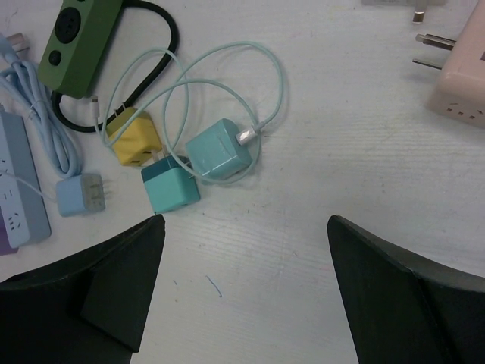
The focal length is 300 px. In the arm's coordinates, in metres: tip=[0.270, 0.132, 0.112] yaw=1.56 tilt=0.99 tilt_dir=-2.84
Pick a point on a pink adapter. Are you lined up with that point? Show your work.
Pink adapter: at (462, 84)
Spot straight below the gripper: (300, 214)
Gap right in the image ≈ 0.101 m
Gap up in the image ≈ 0.069 m
Image right, in the arm's axes = (cos(yaw), sin(yaw)) = (cos(1.56), sin(1.56)) = (0.011, 1.000)
Image up, in the arm's axes = (-sin(yaw), cos(yaw)) = (-1.000, 0.011)
Move = gap right · image right + gap up · image up = 0.101 · (0.011, 1.000) + 0.069 · (-1.000, 0.011) = (-0.068, 0.102) m
Goal = tip + move = (0.270, 0.132) + (-0.068, 0.102) = (0.202, 0.234) m
Distance to move = √((-0.068)² + 0.102²) = 0.123 m
Lined up (within 0.02 m)? 0.123 ≥ 0.02, so no
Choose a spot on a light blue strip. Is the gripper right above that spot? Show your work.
Light blue strip: at (19, 190)
Spot straight below the gripper: (300, 214)
Gap right in the image ≈ -0.334 m
Gap up in the image ≈ 0.022 m
Image right, in the arm's axes = (cos(yaw), sin(yaw)) = (cos(1.56), sin(1.56)) = (0.011, 1.000)
Image up, in the arm's axes = (-sin(yaw), cos(yaw)) = (-1.000, 0.011)
Move = gap right · image right + gap up · image up = -0.334 · (0.011, 1.000) + 0.022 · (-1.000, 0.011) = (-0.026, -0.334) m
Goal = tip + move = (0.270, 0.132) + (-0.026, -0.334) = (0.244, -0.202) m
Distance to move = √((-0.026)² + (-0.334)²) = 0.335 m
Lined up (within 0.02 m)? 0.335 ≥ 0.02, so no
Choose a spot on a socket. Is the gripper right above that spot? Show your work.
Socket: at (76, 39)
Spot straight below the gripper: (300, 214)
Gap right in the image ≈ -0.210 m
Gap up in the image ≈ 0.170 m
Image right, in the arm's axes = (cos(yaw), sin(yaw)) = (cos(1.56), sin(1.56)) = (0.011, 1.000)
Image up, in the arm's axes = (-sin(yaw), cos(yaw)) = (-1.000, 0.011)
Move = gap right · image right + gap up · image up = -0.210 · (0.011, 1.000) + 0.170 · (-1.000, 0.011) = (-0.172, -0.208) m
Goal = tip + move = (0.270, 0.132) + (-0.172, -0.208) = (0.098, -0.076) m
Distance to move = √((-0.172)² + (-0.208)²) = 0.270 m
Lined up (within 0.02 m)? 0.270 ≥ 0.02, so no
